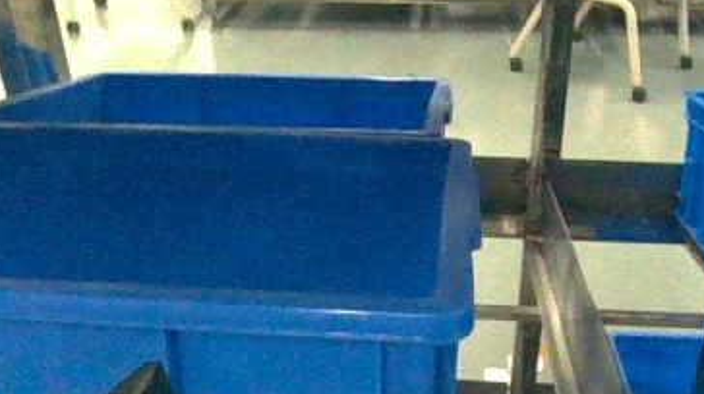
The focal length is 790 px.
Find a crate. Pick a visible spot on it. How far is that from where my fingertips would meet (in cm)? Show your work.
Where the fingertips would meet: pixel (503, 391), depth ≈ 10.0 cm
Crate: pixel (298, 101), depth ≈ 102.1 cm
Forward = object depth - fingertip depth = 102.1 - 10.0 = 92.1 cm
Right of the fingertips ≈ -18.7 cm
Down from the fingertips ≈ -17.2 cm
Distance = √(forward² + right² + down²) = √(92.1² + (-18.7)² + (-17.2)²) = 95.5 cm
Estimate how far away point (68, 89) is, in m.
0.924
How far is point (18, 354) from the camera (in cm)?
37.0
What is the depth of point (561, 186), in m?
1.054
